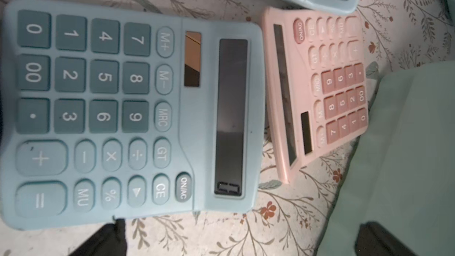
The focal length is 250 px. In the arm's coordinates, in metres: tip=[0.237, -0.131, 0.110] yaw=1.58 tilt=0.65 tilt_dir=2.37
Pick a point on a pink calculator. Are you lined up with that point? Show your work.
Pink calculator: at (316, 89)
Spot straight below the gripper: (184, 176)
Offset right in the image ~ 0.110 m
Offset up in the image ~ 0.052 m
Image right, in the arm's axes = (cos(yaw), sin(yaw)) = (cos(1.58), sin(1.58)) = (-0.009, 1.000)
Image up, in the arm's axes = (-sin(yaw), cos(yaw)) = (-1.000, -0.009)
Move = offset right * image right + offset up * image up = 0.110 * (-0.009, 1.000) + 0.052 * (-1.000, -0.009) = (-0.053, 0.110) m
Goal = tip + move = (0.237, -0.131) + (-0.053, 0.110) = (0.184, -0.021) m
Distance to move = sqrt((-0.053)**2 + 0.110**2) = 0.122 m
Lined up (within 0.02 m)? 0.122 >= 0.02, so no
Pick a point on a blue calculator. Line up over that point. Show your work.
Blue calculator: at (122, 112)
Spot straight below the gripper: (184, 176)
Offset right in the image ~ -0.036 m
Offset up in the image ~ 0.040 m
Image right, in the arm's axes = (cos(yaw), sin(yaw)) = (cos(1.58), sin(1.58)) = (-0.009, 1.000)
Image up, in the arm's axes = (-sin(yaw), cos(yaw)) = (-1.000, -0.009)
Move = offset right * image right + offset up * image up = -0.036 * (-0.009, 1.000) + 0.040 * (-1.000, -0.009) = (-0.040, -0.036) m
Goal = tip + move = (0.237, -0.131) + (-0.040, -0.036) = (0.197, -0.167) m
Distance to move = sqrt((-0.040)**2 + (-0.036)**2) = 0.054 m
Lined up before moving (within 0.02 m)? 0.054 >= 0.02, so no
